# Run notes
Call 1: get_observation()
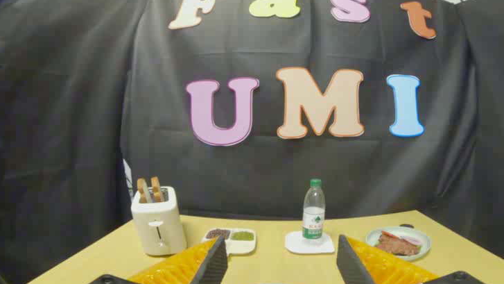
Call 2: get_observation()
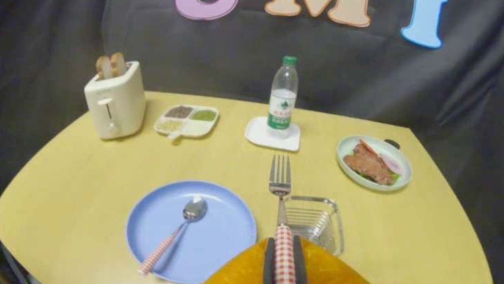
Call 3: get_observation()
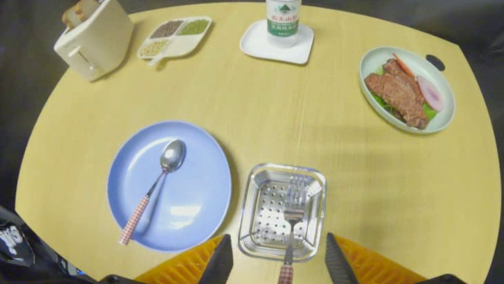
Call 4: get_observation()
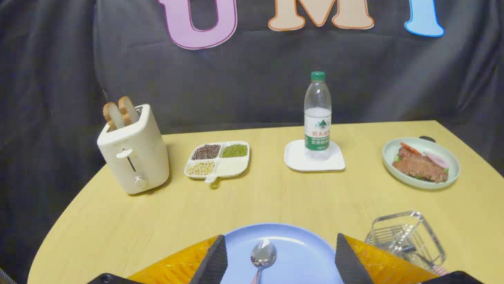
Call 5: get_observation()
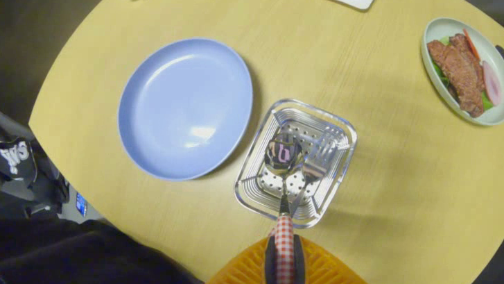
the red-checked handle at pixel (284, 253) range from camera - 11 centimetres
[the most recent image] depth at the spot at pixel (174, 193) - 28 centimetres
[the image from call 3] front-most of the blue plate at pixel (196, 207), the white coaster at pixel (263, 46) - the blue plate
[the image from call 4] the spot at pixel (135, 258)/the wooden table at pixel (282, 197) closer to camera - the spot at pixel (135, 258)
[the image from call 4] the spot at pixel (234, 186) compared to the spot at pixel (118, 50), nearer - the spot at pixel (234, 186)
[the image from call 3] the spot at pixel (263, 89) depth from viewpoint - 36 centimetres
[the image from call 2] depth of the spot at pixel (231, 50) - 70 centimetres
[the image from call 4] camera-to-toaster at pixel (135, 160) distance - 42 centimetres
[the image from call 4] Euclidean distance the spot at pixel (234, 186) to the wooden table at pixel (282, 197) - 11 centimetres
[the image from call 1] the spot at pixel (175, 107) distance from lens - 87 centimetres
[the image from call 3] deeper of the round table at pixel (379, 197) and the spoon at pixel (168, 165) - the spoon
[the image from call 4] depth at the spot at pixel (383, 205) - 34 centimetres
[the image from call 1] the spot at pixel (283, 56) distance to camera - 82 centimetres
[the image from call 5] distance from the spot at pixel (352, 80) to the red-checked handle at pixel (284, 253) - 24 centimetres
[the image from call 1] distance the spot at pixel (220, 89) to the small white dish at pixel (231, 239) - 61 centimetres
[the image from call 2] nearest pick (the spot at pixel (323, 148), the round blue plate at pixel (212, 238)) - the round blue plate at pixel (212, 238)
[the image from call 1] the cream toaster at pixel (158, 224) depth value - 47 centimetres
